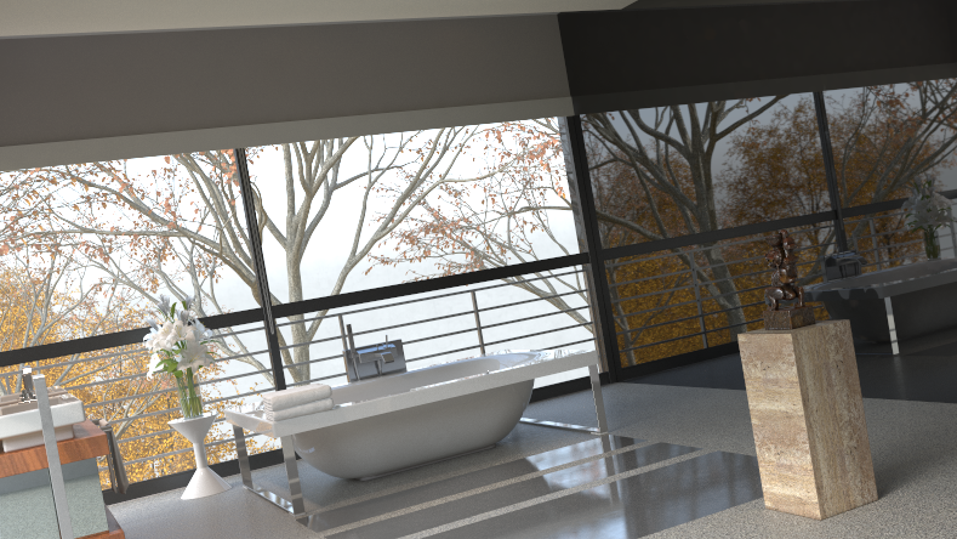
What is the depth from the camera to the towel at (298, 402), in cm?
572.7
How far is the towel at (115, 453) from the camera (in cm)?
524.2
